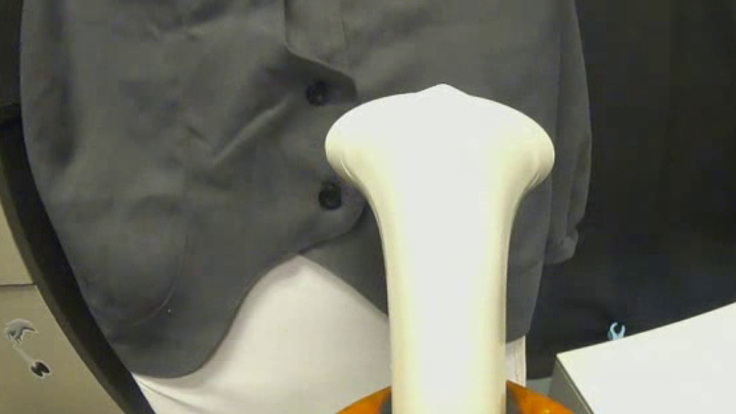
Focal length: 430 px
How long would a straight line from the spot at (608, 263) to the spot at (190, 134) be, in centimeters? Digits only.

122.4

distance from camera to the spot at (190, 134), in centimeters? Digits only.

27.3

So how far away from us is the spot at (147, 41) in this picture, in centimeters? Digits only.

26.4

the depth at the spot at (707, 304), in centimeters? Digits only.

95.0

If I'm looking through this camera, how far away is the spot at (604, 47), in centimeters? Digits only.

90.3

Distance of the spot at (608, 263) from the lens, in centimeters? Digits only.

114.0

